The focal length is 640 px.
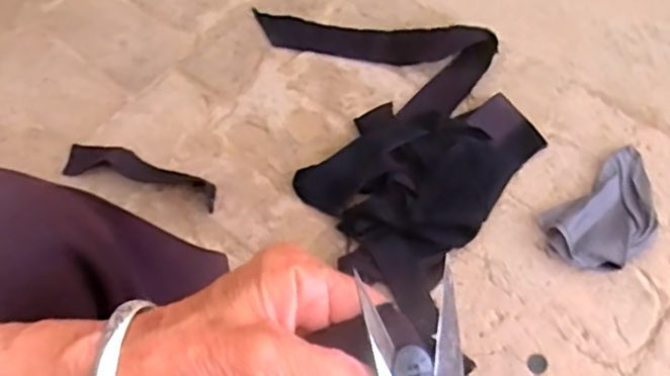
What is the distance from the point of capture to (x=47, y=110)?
941mm

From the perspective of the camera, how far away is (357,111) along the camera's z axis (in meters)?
0.900

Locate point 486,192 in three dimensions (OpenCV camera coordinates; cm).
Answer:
(19.0, 0.6, 80.7)

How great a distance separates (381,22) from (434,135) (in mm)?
255

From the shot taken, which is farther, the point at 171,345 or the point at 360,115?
the point at 360,115

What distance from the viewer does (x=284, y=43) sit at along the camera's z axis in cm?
97.8

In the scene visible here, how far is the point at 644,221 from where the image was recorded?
77.5 centimetres

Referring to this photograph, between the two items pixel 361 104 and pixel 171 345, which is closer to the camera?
pixel 171 345

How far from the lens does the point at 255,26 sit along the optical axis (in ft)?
3.255

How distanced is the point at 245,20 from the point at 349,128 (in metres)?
0.263

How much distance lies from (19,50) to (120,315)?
873 millimetres

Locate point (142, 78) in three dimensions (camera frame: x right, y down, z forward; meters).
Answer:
(-0.290, -0.165, 0.965)

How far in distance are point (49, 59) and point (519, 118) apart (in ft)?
2.294

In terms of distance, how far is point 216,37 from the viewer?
98.9cm

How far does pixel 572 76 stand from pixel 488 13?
0.163 metres

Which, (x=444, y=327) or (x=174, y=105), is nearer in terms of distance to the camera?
(x=444, y=327)

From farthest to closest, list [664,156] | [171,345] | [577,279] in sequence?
[664,156], [577,279], [171,345]

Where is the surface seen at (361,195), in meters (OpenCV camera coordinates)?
(0.034, 0.010, 0.809)

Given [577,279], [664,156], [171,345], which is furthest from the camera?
[664,156]

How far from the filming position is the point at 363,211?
791mm

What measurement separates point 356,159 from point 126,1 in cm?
50.6

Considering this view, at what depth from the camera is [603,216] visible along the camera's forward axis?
773mm

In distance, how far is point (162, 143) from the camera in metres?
0.893
